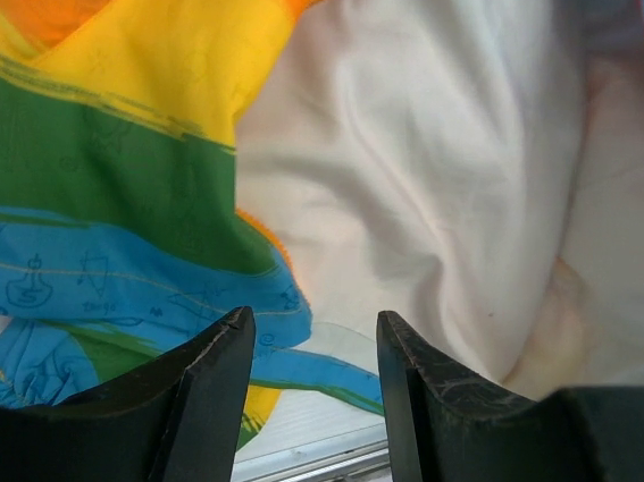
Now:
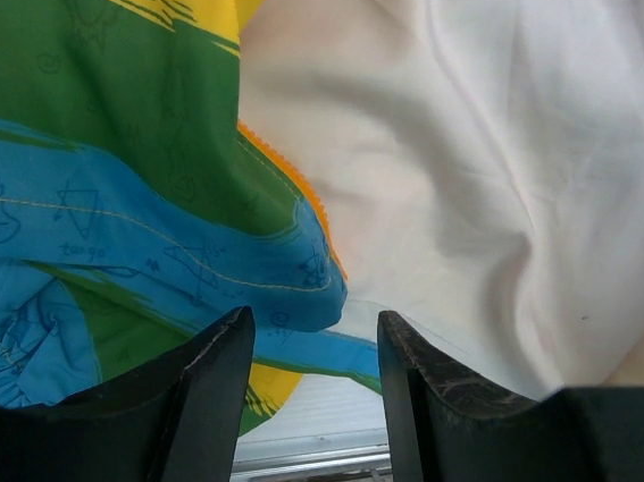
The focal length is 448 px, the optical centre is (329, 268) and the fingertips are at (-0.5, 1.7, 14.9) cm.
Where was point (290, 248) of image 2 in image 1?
[275, 281]
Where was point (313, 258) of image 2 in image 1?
[290, 287]
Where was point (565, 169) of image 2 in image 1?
[456, 206]
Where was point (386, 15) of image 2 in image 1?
[319, 112]
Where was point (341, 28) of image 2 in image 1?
[289, 123]
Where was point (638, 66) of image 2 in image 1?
[491, 133]
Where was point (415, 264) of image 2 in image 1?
[359, 289]
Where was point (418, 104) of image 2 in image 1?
[349, 170]
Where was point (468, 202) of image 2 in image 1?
[393, 236]
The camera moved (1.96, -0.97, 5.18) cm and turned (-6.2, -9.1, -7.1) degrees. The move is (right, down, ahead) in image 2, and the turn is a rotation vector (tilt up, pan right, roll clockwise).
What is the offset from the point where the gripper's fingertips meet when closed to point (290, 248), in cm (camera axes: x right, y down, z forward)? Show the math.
In image 1: (275, 281)
Lens distortion: small
With the camera's turn undone = (275, 281) rotated by (6.2, 9.1, 7.1) degrees = (348, 230)
Disparity in x = 348 - 290 = 58 px
Pixels from centre = 348 - 329 = 19 px
Depth = (focal length * move right - pixels from centre * move ahead) / disparity = (448 * 1.96 - 19 * 5.18) / 58 = (878.08 - 98.42) / 58 = 779.66 / 58 = 13.4 cm
Right of the camera = (x - centre x) * depth / focal length = (290 - 329) * 13.4 / 448 = -1.2 cm
Down from the camera = (y - centre y) * depth / focal length = (248 - 268) * 13.4 / 448 = -0.6 cm
Offset = (right, down, depth) - fingertips = (-1.2, -0.6, 13.4) - (-0.5, 1.7, 14.9) = (-0.7, -2.3, -1.5) cm
Between the fingers? no
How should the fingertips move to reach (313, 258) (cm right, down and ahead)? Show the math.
In image 1: (290, 287)
Lens distortion: small
With the camera's turn undone = (290, 287) rotated by (6.2, 9.1, 7.1) degrees = (362, 238)
Disparity in x = 362 - 313 = 49 px
Pixels from centre = 362 - 329 = 33 px
Depth = (focal length * move right - pixels from centre * move ahead) / disparity = (448 * 1.96 - 33 * 5.18) / 49 = (878.08 - 170.94) / 49 = 707.14 / 49 = 14.4 cm
Right of the camera = (x - centre x) * depth / focal length = (313 - 329) * 14.4 / 448 = -0.5 cm
Down from the camera = (y - centre y) * depth / focal length = (258 - 268) * 14.4 / 448 = -0.3 cm
Offset = (right, down, depth) - fingertips = (-0.5, -0.3, 14.4) - (-0.5, 1.7, 14.9) = (0.0, -2.0, -0.5) cm
Between the fingers? maybe
